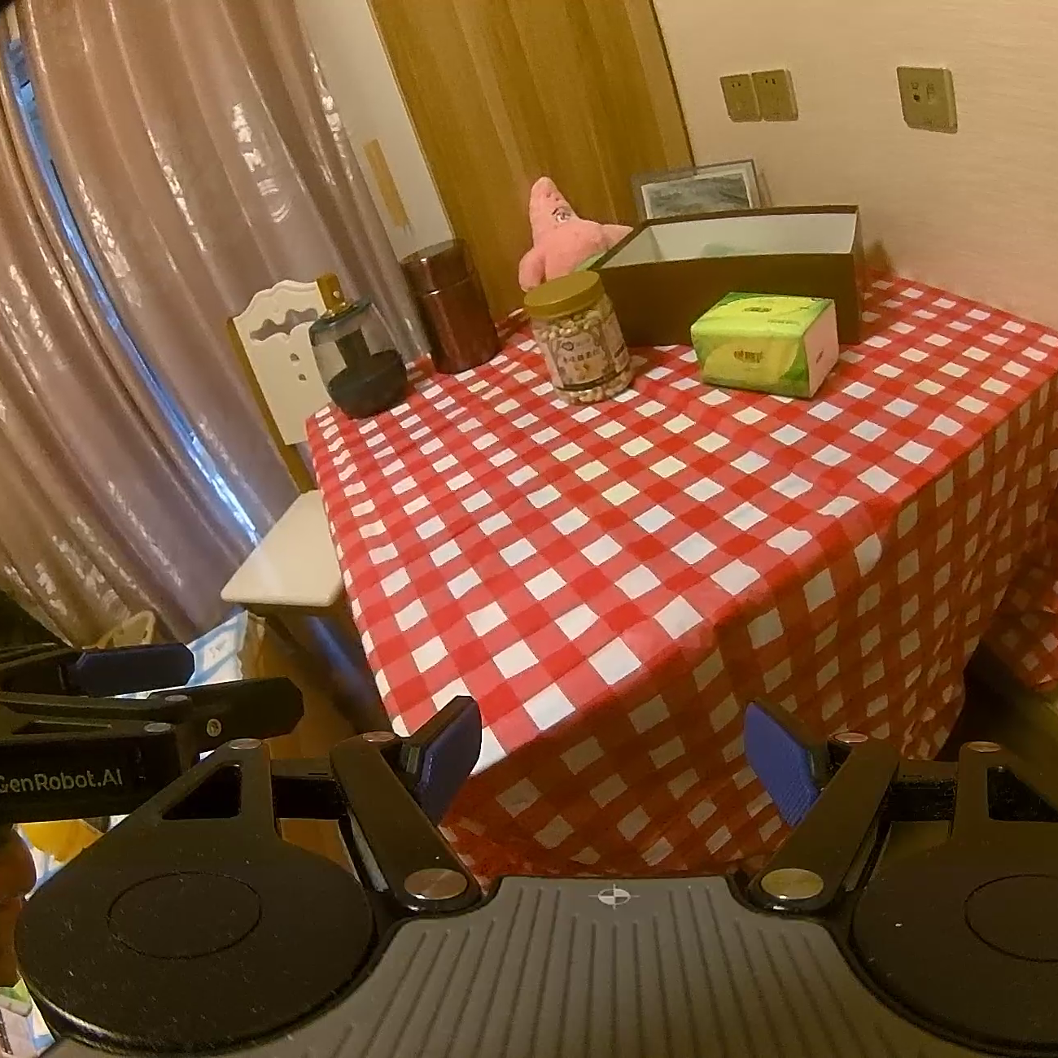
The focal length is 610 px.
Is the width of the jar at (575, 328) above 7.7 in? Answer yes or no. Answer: no
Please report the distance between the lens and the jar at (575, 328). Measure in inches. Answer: 25.4
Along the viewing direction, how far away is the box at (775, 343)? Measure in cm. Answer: 56.6
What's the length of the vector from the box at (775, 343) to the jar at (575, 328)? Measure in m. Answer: 0.223
